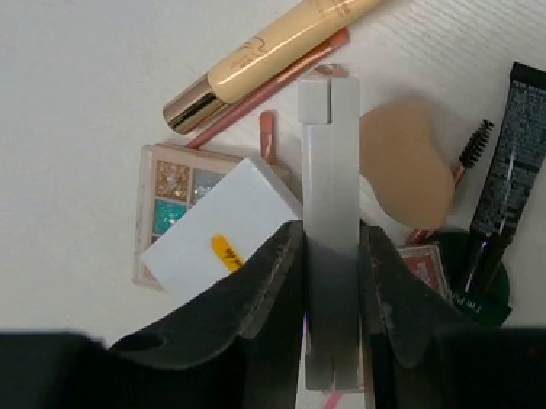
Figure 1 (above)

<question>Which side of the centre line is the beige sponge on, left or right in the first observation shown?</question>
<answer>right</answer>
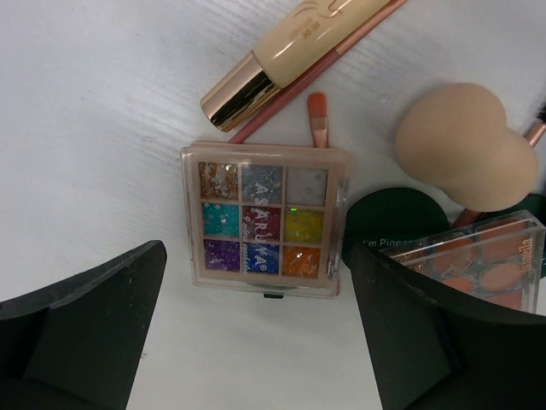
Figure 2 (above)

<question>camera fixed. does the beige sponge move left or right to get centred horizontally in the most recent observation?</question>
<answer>left</answer>
